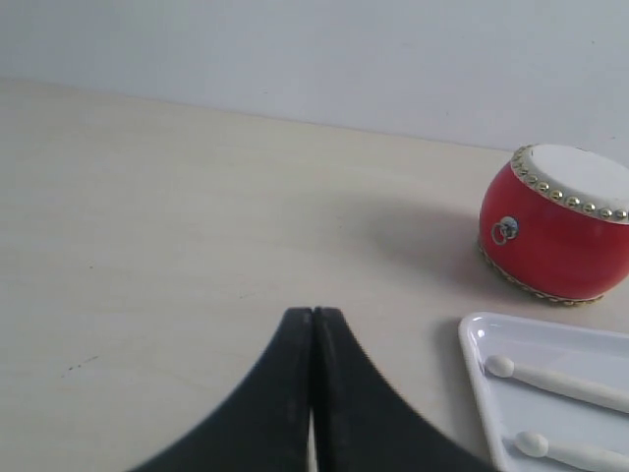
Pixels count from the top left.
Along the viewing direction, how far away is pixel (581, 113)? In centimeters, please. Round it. The distance from the camera to pixel (581, 113) is 72 cm.
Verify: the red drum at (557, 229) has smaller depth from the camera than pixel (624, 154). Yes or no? Yes.
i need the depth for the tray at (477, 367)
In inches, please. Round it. The distance from the camera to the tray at (477, 367) is 14 in.
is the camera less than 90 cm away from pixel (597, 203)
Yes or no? Yes.
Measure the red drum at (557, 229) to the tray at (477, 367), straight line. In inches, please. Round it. The Euclidean distance from the red drum at (557, 229) to the tray at (477, 367) measures 5 in.
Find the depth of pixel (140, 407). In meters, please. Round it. Along the camera's viewing axis, pixel (140, 407) is 0.29 m out.
